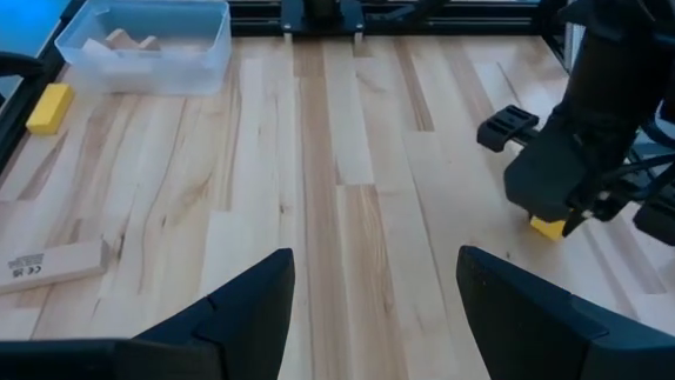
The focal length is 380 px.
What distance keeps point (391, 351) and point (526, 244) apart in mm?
181

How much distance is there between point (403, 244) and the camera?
0.377 meters

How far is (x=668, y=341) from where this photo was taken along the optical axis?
56 mm

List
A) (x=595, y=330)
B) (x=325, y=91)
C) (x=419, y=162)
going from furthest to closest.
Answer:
1. (x=325, y=91)
2. (x=419, y=162)
3. (x=595, y=330)

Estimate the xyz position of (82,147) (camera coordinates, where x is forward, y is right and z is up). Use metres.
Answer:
(0.437, -0.292, 0.048)

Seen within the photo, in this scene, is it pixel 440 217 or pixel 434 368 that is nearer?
pixel 434 368

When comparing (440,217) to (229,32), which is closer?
(440,217)

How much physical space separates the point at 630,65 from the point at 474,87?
0.302 meters

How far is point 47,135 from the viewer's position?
1.457 feet

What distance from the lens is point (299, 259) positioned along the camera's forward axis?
14.26 inches

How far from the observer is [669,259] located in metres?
0.378

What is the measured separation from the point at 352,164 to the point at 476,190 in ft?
0.466

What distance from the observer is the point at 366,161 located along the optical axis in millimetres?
442

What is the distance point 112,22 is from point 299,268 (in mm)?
452

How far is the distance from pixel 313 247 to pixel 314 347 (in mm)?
94

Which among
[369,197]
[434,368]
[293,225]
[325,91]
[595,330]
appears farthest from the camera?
[325,91]

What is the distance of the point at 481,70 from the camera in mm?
561

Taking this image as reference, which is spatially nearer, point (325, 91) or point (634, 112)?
point (634, 112)

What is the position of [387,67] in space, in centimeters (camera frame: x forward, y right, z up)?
(55.5, 7.2, 17.7)

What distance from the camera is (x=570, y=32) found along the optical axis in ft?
1.855

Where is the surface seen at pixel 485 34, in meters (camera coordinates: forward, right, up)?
(0.619, 0.240, 0.252)

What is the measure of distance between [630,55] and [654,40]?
0.044 feet

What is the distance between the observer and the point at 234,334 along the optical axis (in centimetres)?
6.3
